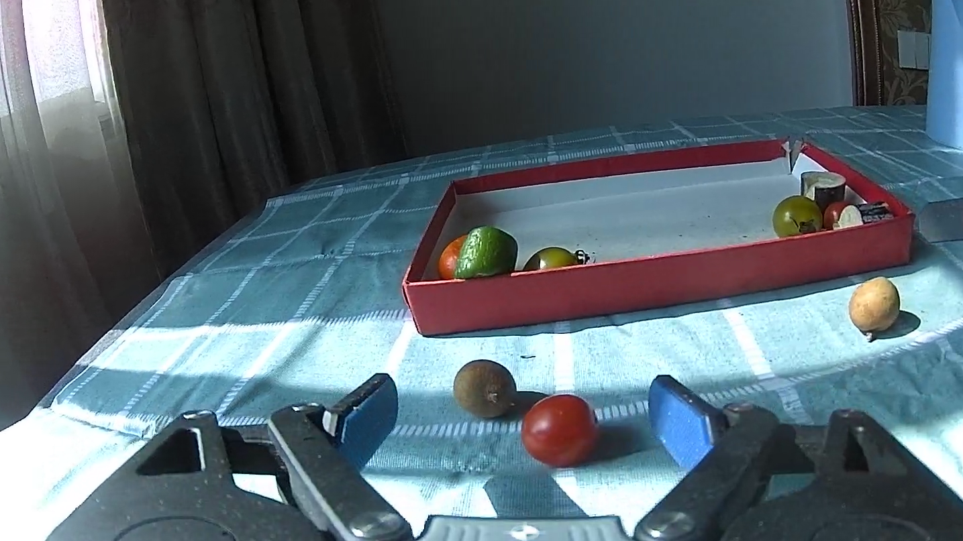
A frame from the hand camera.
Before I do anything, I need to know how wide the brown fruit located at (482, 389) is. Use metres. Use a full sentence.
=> The brown fruit located at (482, 389) measures 0.026m across.
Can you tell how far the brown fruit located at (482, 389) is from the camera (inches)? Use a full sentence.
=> Along the camera's viewing axis, the brown fruit located at (482, 389) is 7.9in out.
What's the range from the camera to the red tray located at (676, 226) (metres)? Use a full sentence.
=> Seen from the camera, the red tray located at (676, 226) lies at a depth of 0.355m.
